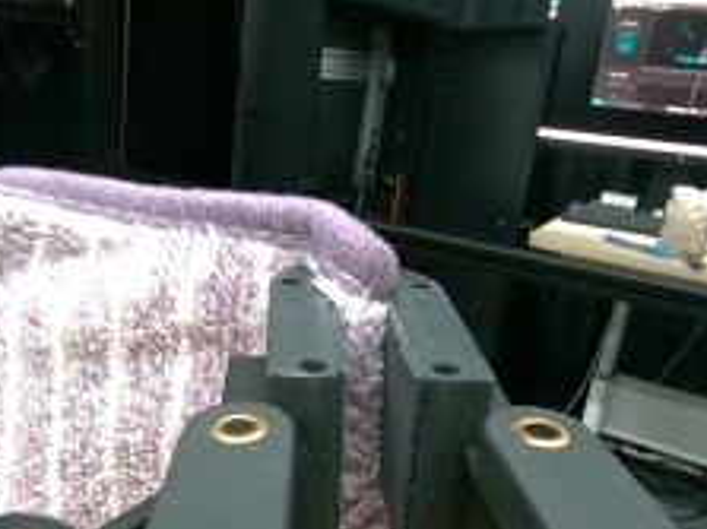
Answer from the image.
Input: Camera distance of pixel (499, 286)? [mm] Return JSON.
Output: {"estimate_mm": 1548}
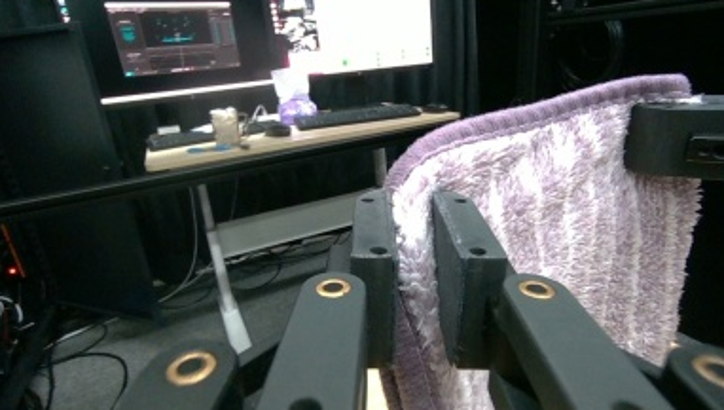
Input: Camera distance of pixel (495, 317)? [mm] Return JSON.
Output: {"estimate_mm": 72}
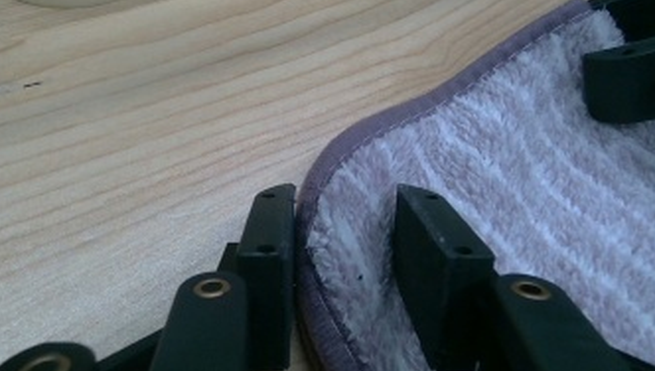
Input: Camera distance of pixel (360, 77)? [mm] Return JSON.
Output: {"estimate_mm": 154}
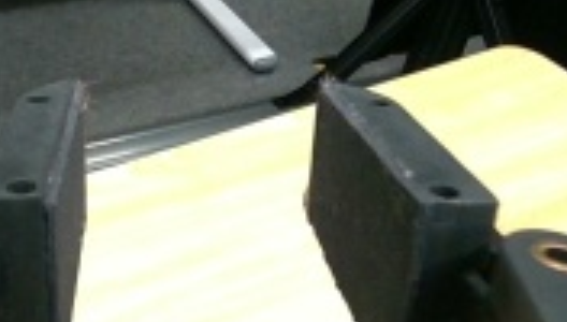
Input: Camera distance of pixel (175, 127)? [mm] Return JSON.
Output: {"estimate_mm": 1408}
